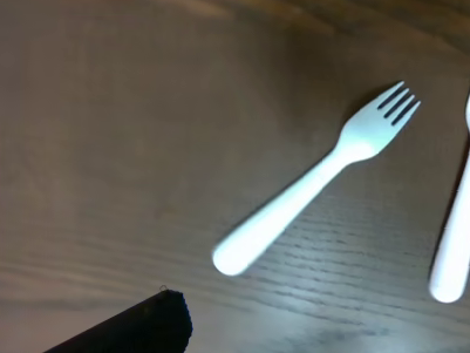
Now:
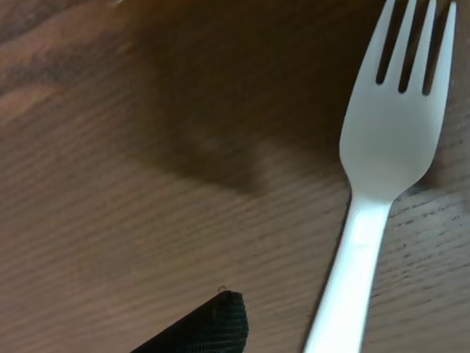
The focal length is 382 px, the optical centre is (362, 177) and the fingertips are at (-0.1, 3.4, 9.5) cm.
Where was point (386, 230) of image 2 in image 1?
[338, 175]
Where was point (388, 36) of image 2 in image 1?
[390, 96]
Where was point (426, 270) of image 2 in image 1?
[336, 213]
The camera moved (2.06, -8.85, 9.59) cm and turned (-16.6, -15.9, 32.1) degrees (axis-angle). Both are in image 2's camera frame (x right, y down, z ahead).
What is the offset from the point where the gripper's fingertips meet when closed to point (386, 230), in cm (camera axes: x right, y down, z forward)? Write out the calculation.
Same point in image 1: (338, 175)
Lens distortion: small
Corrected for the turn = (338, 175) rotated by (16.6, 15.9, -32.1) degrees = (412, 49)
Shift in y = 49 − 230 = -181 px
Pixels from centre = 49 − 177 = -128 px
Depth = (focal length × move down − pixels from centre × move ahead) / shift = (382 × (-8.85) − (-128) × 9.59) / (-181) = (-3380.7 − (-1227.52)) / (-181) = -2153.18 / (-181) = 11.9 cm
Right of the camera = (x − centre x) × depth / focal length = (386 − 362) × 11.9 / 382 = 0.7 cm
Down from the camera = (y − centre y) × depth / focal length = (230 − 177) × 11.9 / 382 = 1.7 cm
From the fingertips = (right, down, depth) − fingertips = (0.7, 1.7, 11.9) − (-0.1, 3.4, 9.5) = (0.8, -1.7, 2.4) cm
Is that point where the fingertips would close? no
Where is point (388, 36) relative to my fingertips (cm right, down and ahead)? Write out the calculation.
Same point in image 1: (390, 96)
Lens distortion: small
Corrected for the turn = (390, 96) rotated by (16.6, 15.9, -32.1) degrees = (415, -67)
Shift in y = -67 − 36 = -103 px
Pixels from centre = -67 − 177 = -244 px
Depth = (focal length × move down − pixels from centre × move ahead) / shift = (382 × (-8.85) − (-244) × 9.59) / (-103) = (-3380.7 − (-2339.96)) / (-103) = -1040.74 / (-103) = 10.1 cm
Right of the camera = (x − centre x) × depth / focal length = (388 − 362) × 10.1 / 382 = 0.7 cm
Down from the camera = (y − centre y) × depth / focal length = (36 − 177) × 10.1 / 382 = -3.7 cm
From the fingertips = (right, down, depth) − fingertips = (0.7, -3.7, 10.1) − (-0.1, 3.4, 9.5) = (0.8, -7.1, 0.6) cm
Is that point where the fingertips would close? no
